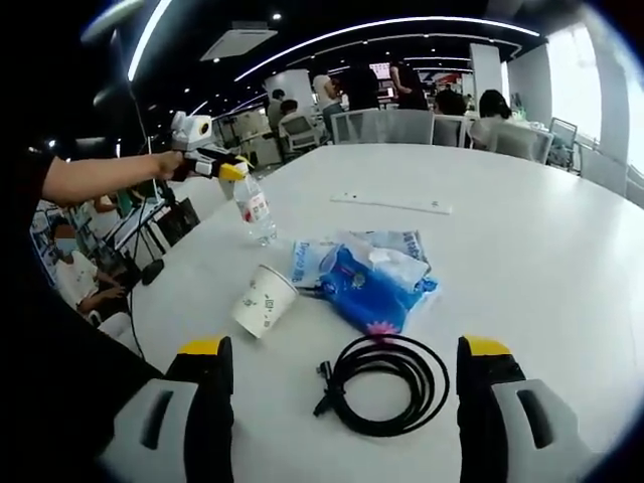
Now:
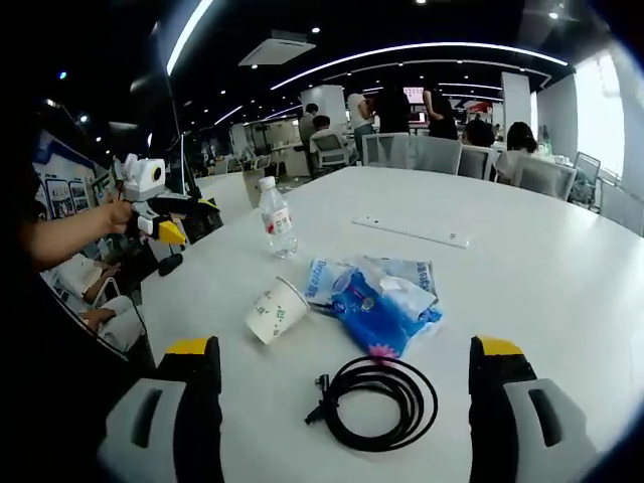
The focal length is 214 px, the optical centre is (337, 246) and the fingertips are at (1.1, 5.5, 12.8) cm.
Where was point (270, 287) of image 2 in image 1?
[254, 277]
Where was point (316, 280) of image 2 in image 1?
[301, 263]
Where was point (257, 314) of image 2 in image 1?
[244, 307]
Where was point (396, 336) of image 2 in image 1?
[394, 311]
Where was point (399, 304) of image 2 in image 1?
[392, 276]
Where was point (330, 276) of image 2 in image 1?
[315, 256]
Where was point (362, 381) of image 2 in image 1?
[366, 363]
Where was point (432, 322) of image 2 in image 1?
[428, 292]
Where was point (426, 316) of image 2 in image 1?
[421, 286]
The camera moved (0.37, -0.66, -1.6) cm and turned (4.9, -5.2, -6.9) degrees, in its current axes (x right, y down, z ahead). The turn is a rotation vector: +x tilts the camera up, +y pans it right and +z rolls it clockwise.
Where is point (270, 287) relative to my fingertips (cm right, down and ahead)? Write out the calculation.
Match in image 1: (254, 277)
Lens distortion: small
Without the rotation = (254, 277) rotated by (-4.9, 5.2, 6.9) degrees = (271, 286)
Parallax in x = 271 - 270 = 1 px, too small to triangulate
Depth by eye ≈ 29.7 cm
Right of the camera ≈ -9.8 cm
Down from the camera ≈ 6.0 cm
From the fingertips = (right, down, depth) - fingertips = (-9.8, 6.0, 29.7) - (1.1, 5.5, 12.8) = (-10.9, 0.5, 16.9) cm
Between the fingers? no
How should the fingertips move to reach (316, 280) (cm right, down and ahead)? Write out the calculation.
Match in image 1: (301, 263)
Lens distortion: small
Without the rotation = (301, 263) rotated by (-4.9, 5.2, 6.9) degrees = (318, 278)
Parallax in x = 318 - 316 = 2 px, too small to triangulate
Depth by eye ≈ 37.1 cm
Right of the camera ≈ -3.8 cm
Down from the camera ≈ 6.0 cm
From the fingertips = (right, down, depth) - fingertips = (-3.8, 6.0, 37.1) - (1.1, 5.5, 12.8) = (-4.9, 0.5, 24.3) cm
Between the fingers? no
